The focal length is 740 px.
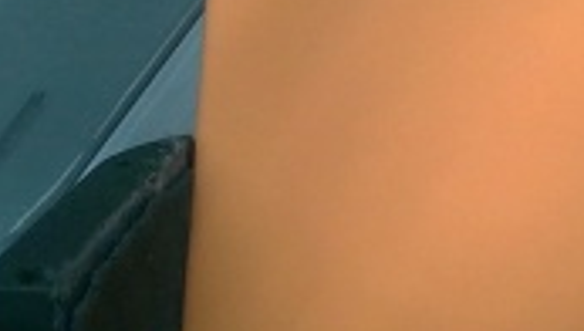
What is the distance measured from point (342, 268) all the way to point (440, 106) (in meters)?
0.023

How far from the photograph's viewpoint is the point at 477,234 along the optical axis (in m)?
0.087

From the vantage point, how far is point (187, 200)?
91mm

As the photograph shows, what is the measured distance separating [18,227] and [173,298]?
0.308 feet

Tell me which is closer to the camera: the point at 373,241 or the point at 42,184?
the point at 373,241

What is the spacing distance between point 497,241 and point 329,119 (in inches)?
1.01

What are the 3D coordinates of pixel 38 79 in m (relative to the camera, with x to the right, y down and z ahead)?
(-0.057, -0.020, 0.180)

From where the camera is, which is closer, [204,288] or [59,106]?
[204,288]

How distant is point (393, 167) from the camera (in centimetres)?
9.0

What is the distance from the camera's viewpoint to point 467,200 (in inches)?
3.45

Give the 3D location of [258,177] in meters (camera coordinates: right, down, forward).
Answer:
(-0.004, 0.001, 0.092)

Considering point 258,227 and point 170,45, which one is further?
point 170,45

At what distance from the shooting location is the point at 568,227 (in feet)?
0.280

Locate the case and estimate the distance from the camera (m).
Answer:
(474, 170), 0.088 m

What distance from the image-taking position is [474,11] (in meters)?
0.092

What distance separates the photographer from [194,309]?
8.9 centimetres

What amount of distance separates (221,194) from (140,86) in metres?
0.092

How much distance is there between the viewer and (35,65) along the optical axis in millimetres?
181
